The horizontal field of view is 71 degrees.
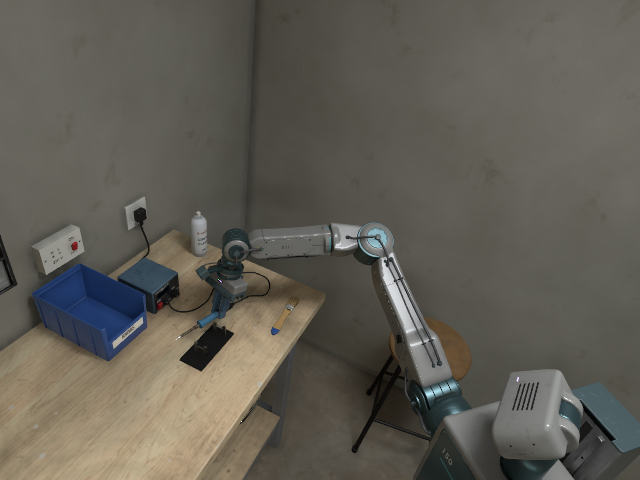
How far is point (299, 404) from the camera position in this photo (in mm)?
2128

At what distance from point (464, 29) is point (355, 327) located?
1.39m

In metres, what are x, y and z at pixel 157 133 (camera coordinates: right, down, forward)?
(-0.502, -0.329, 1.388)

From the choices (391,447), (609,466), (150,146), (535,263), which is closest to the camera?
(609,466)

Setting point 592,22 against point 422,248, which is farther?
point 422,248

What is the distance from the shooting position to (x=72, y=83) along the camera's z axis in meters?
1.06

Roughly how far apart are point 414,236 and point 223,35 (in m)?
1.02

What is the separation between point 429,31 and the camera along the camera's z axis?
1.42m

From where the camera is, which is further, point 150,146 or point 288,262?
point 288,262

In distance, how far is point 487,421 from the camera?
95.6 cm

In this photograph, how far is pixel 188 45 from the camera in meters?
1.38

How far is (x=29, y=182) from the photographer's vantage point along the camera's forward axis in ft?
3.45

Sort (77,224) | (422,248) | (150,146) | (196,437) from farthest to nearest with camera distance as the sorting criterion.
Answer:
(422,248) → (150,146) → (77,224) → (196,437)

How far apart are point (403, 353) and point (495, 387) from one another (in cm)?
115.0

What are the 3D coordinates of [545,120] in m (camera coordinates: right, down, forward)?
(0.705, -0.374, 1.405)

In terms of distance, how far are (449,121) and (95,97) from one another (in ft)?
3.56

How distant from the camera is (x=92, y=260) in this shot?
1.33m

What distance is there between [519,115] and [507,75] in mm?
132

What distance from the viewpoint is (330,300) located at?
2191 mm

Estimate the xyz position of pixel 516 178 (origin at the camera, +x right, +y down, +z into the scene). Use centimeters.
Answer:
(66.9, -20.9, 153.0)

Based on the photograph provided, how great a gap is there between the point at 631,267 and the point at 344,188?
104.9 cm

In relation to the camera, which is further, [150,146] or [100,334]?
[150,146]

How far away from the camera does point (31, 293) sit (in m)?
1.17
